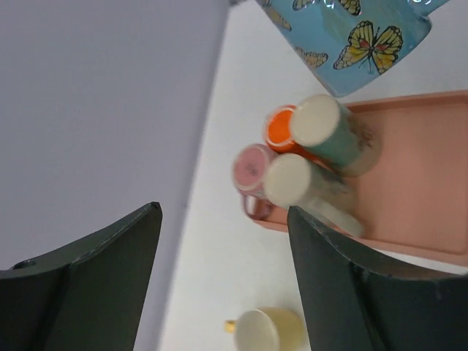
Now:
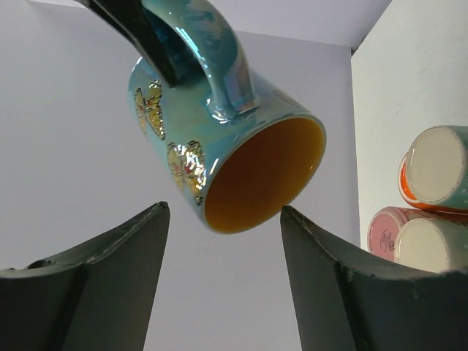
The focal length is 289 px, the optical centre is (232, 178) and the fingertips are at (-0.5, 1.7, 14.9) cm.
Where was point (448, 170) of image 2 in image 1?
[323, 125]
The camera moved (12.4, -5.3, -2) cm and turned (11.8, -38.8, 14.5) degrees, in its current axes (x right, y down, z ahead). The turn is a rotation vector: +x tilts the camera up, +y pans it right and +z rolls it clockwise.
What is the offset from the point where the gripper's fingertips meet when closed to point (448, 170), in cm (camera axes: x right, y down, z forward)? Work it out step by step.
Same point in image 1: (323, 125)
Lens distortion: small
Without the rotation = (323, 125) rotated by (-11.8, 38.8, -14.5) degrees = (624, 103)
Shift in x = 624 − 448 = 176 px
Pixels from centre = 624 − 232 = 392 px
Depth = (focal length × move right − pixels from centre × move ahead) ÷ shift = (289 × 12.4 − 392 × (-2)) ÷ 176 = (3583.6 − (-784)) ÷ 176 = 4367.6 ÷ 176 = 24.8 cm
Right of the camera ≈ 18.9 cm
Down from the camera ≈ -0.7 cm
Offset = (right, down, depth) − fingertips = (18.9, -0.7, 24.8) − (-0.5, 1.7, 14.9) = (19.4, -2.4, 9.9) cm
Is that point where the fingertips would close? no
